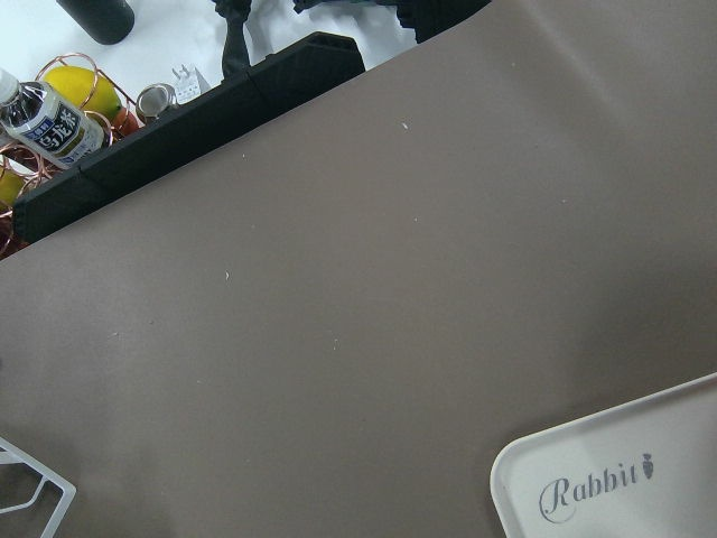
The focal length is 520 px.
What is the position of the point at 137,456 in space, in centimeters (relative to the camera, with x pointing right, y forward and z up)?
(-19.0, 44.5, -15.8)

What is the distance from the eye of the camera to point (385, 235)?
0.46 metres

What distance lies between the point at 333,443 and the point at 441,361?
10.9 centimetres

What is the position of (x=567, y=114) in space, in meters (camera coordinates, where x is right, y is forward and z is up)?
(0.182, 0.455, 0.137)

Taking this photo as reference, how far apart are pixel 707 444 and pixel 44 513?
52.9 cm

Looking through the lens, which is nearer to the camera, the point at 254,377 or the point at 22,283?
the point at 254,377

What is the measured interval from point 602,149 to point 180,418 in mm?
426

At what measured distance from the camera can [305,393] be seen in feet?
1.42

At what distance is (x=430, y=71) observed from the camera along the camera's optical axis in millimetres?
495

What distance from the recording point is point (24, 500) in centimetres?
45.3

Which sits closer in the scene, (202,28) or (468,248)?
(468,248)

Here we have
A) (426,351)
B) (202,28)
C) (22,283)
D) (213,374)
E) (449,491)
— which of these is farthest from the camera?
(202,28)

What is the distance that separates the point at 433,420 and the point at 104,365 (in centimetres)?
29.9

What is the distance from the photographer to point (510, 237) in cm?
43.5

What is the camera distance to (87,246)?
0.52m

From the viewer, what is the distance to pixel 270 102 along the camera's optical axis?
505mm

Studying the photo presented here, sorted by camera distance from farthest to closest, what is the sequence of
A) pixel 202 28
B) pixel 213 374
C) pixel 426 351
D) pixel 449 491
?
pixel 202 28 → pixel 213 374 → pixel 426 351 → pixel 449 491

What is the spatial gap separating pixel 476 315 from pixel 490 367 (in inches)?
1.66

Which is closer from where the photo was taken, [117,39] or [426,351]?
[426,351]

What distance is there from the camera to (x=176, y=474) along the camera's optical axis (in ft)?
1.43

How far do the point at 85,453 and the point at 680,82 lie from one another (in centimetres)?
60.7

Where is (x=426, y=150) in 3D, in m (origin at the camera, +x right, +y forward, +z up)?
(0.061, 0.473, 0.110)

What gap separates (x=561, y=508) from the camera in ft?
1.21
